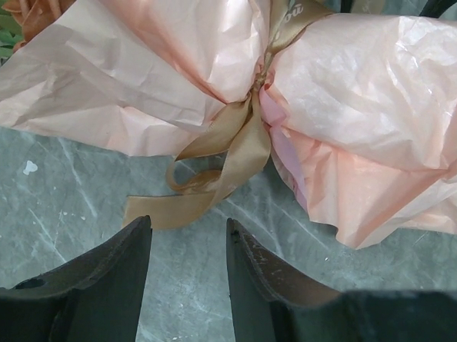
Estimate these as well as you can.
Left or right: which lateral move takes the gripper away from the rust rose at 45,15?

Right

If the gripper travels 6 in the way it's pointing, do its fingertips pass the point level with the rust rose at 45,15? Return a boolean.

True

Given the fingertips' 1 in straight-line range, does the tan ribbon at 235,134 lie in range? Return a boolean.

False

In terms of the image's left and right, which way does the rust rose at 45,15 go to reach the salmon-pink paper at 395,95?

Right

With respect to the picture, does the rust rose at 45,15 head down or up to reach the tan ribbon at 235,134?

Down

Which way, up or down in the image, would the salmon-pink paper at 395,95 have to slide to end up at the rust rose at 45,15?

Up

